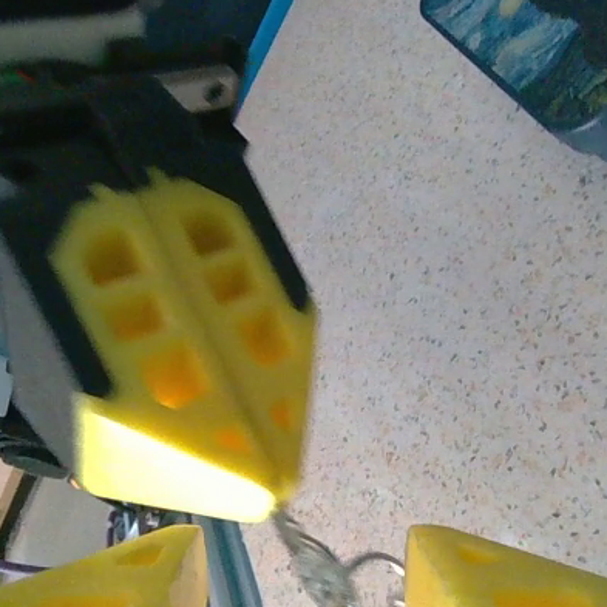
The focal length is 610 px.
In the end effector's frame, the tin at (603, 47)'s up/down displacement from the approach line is 6.9 centimetres up.
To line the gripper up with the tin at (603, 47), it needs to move 8.1 centimetres right.
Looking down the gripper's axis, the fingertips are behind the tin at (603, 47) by 11.0 centimetres.
